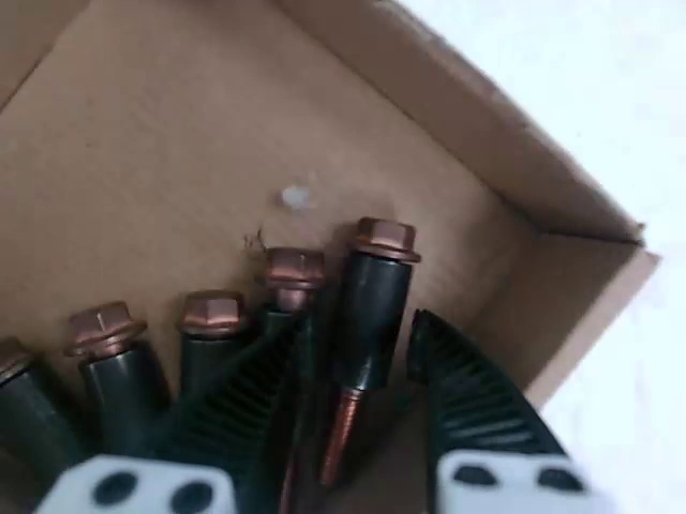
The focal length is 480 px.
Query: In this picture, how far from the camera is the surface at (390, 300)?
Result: 14.0cm
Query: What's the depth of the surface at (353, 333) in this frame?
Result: 14.0cm
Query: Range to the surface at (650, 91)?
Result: 16.2cm
